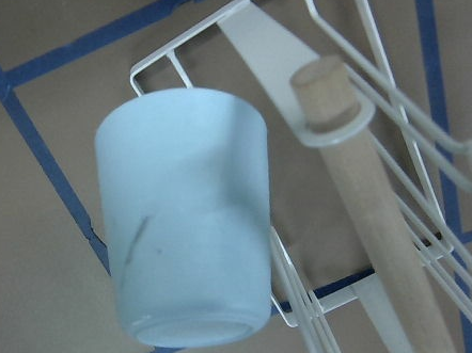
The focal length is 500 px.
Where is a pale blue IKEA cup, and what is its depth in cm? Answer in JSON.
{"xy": [184, 151], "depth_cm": 16.1}
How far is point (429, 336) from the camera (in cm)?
16.5
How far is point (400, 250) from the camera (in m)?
0.144
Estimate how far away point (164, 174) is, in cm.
16.1
